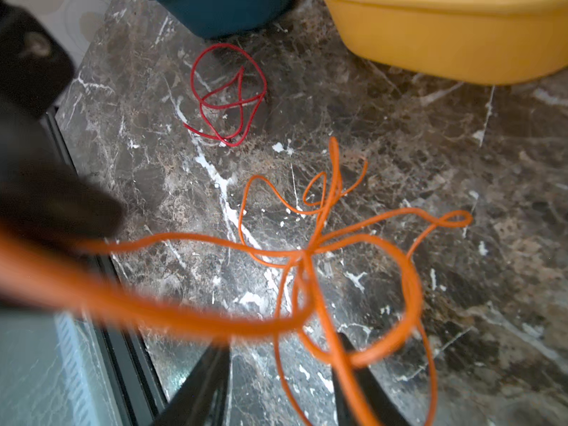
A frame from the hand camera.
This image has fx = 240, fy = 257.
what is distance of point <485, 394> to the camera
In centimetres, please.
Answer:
about 11.5 centimetres
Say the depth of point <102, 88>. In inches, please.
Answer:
about 14.9 inches
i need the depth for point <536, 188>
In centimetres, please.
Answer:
about 11.9 centimetres
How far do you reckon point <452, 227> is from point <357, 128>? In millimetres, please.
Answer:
about 83 millimetres
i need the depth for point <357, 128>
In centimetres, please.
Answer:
about 16.7 centimetres
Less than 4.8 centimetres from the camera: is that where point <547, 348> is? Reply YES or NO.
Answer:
NO
